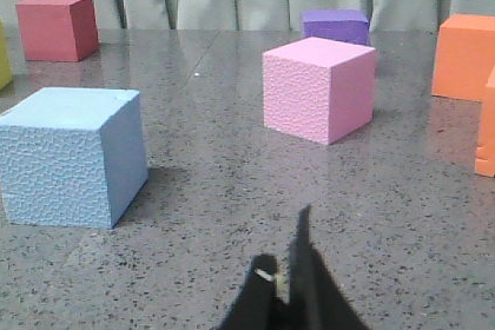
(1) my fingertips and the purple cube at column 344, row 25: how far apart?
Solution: 445 millimeters
